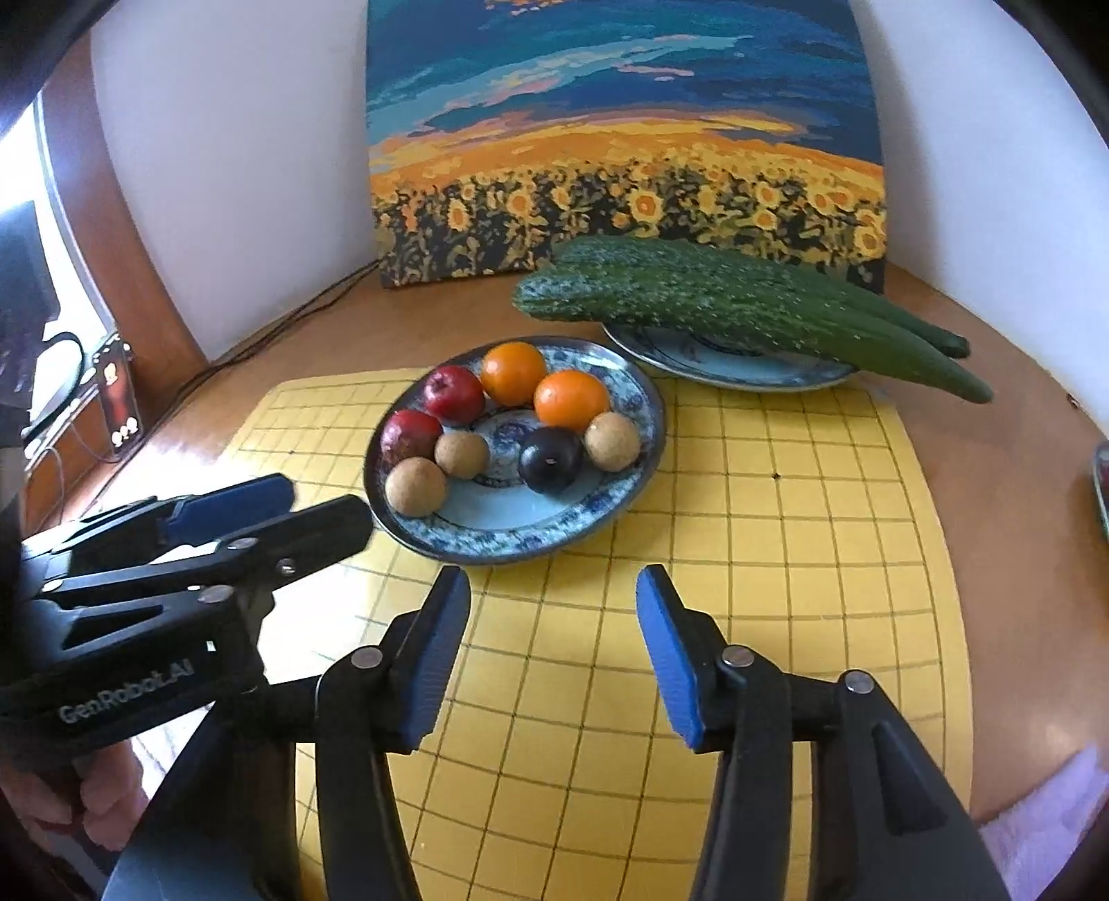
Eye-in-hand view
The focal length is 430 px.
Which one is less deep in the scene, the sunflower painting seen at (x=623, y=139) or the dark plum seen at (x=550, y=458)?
the dark plum
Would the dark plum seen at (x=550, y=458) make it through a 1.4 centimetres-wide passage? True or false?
false
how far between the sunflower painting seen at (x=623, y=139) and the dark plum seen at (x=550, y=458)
0.297 metres
